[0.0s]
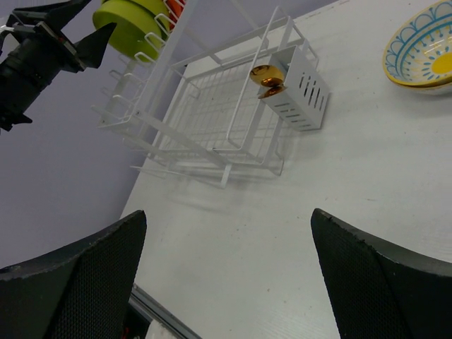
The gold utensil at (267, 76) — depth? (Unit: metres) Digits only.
0.348
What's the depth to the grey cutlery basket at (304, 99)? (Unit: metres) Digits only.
0.426
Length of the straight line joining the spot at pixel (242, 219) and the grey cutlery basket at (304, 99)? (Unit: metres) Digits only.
0.231
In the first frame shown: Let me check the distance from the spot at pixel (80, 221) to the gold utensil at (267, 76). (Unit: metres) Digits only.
0.721
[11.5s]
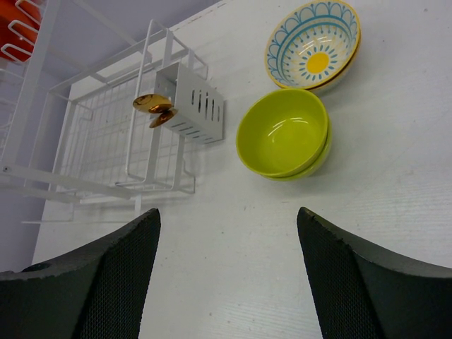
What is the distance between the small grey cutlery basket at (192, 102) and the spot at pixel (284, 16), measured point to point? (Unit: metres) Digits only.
0.229
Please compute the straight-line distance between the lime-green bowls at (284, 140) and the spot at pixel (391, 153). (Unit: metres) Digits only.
0.129
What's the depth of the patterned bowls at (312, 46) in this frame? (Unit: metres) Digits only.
0.394
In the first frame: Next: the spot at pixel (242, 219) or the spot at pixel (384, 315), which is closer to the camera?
spot at pixel (384, 315)
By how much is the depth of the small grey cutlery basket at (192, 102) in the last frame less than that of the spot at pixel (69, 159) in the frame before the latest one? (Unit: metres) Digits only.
0.375
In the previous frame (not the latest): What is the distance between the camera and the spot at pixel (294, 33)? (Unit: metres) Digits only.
0.630
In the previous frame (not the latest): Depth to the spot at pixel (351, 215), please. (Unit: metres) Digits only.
0.375
